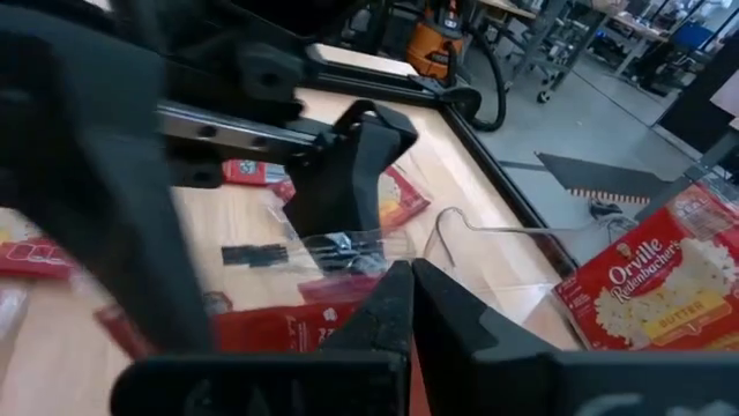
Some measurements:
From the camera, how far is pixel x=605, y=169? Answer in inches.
115.9 in.
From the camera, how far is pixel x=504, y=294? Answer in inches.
15.1 in.
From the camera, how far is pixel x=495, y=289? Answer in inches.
15.2 in.
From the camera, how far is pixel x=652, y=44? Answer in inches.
190.8 in.
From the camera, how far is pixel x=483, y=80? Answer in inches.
135.0 in.
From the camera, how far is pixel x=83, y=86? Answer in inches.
3.0 in.
